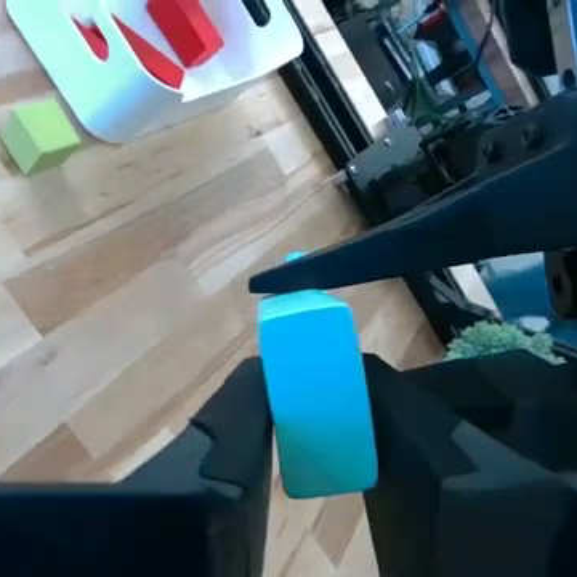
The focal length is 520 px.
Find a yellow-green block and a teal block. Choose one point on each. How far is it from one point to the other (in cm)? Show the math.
Yellow-green block: at (40, 137), depth ≈ 30.3 cm
Teal block: at (311, 353), depth ≈ 8.1 cm
Gap in the image plane ≈ 17.2 cm
Depth gap = 30.3 - 8.1 = 22.2 cm
Total distance = √(gap in the image plane² + depth gap²) = √(17.2² + 22.2²) = 28.1 cm
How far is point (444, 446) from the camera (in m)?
0.069
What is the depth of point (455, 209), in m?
0.112
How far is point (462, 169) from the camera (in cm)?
50.2
